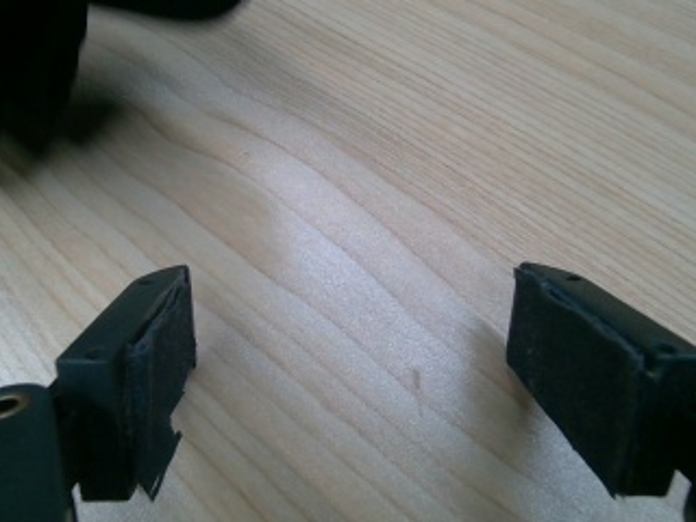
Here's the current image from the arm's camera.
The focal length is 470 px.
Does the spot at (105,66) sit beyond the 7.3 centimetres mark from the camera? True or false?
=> true
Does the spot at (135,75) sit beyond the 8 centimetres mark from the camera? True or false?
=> true
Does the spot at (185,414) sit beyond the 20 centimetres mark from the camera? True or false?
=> false
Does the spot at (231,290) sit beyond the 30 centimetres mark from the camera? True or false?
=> false
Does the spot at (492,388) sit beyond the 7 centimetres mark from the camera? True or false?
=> true
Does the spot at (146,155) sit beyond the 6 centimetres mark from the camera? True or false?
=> true
